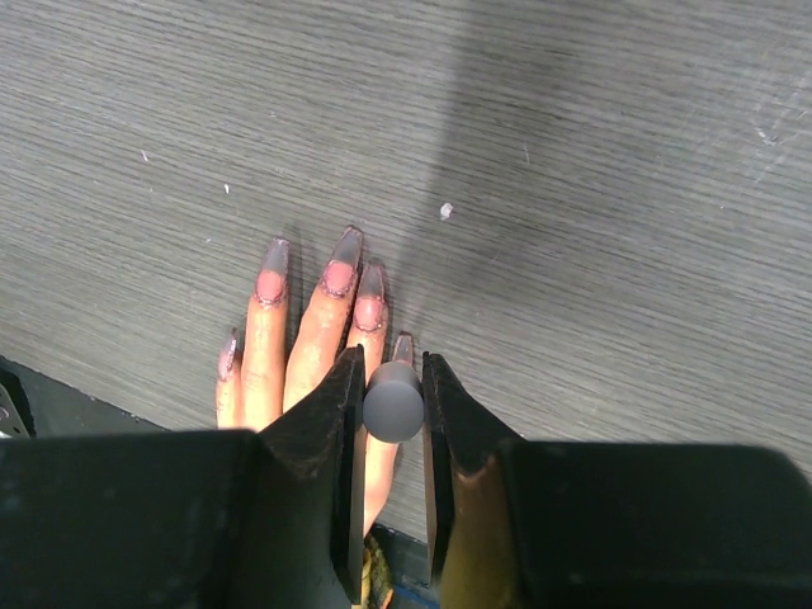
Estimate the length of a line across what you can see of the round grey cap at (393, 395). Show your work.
True size ≈ 2.1 cm
Edges: (393, 362), (393, 442)
Size in the image = 442 − 362 = 80 px
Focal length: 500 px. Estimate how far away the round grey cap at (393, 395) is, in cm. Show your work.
Distance = focal length × true size / size in the image = 500 × 2.1 / 80 = 13.1 cm
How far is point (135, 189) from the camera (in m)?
0.188
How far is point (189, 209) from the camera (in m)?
0.184
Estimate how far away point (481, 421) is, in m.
0.090
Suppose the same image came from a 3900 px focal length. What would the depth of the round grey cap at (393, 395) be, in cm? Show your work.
Distance = focal length × true size / size in the image = 3900 × 2.1 / 80 = 102.4 cm
